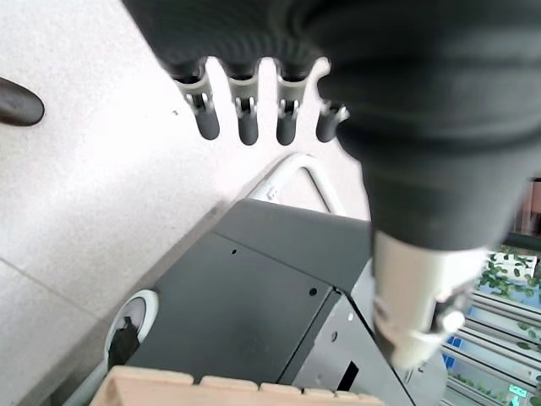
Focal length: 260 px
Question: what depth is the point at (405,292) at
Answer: 76 mm.

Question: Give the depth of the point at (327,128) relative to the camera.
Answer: 159 mm.

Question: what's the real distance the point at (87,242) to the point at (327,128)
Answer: 526 mm.

